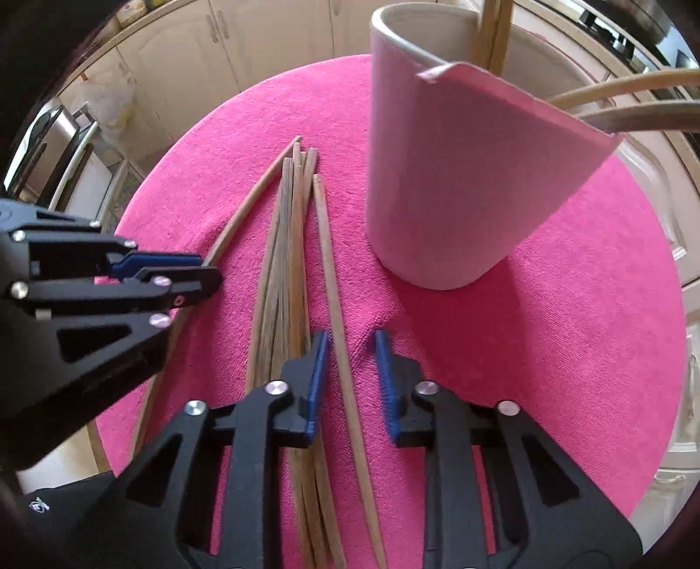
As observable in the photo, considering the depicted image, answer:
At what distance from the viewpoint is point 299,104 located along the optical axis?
182mm

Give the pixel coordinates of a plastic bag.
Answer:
[110,109]

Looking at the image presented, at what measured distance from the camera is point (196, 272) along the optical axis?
0.384 ft

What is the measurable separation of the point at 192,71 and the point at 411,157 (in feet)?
3.82

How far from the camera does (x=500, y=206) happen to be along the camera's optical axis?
0.06 metres

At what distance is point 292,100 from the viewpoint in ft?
0.60

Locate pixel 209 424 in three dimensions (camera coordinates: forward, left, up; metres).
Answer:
(0.063, 0.043, -0.047)

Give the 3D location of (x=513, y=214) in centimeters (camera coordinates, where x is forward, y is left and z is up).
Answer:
(6.7, -4.8, 1.6)

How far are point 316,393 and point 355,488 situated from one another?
0.228 ft

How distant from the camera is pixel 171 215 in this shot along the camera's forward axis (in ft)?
0.50

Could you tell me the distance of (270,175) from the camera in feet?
0.51

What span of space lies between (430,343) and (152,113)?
134.4 cm

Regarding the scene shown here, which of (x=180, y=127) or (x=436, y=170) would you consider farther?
(x=180, y=127)

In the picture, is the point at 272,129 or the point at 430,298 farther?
the point at 272,129

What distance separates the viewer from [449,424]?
0.201ft

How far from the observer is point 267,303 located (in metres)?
0.13

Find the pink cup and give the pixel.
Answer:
(446, 175)

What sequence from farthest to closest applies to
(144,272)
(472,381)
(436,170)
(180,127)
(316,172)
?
(180,127), (316,172), (472,381), (144,272), (436,170)

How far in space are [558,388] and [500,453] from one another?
95 mm
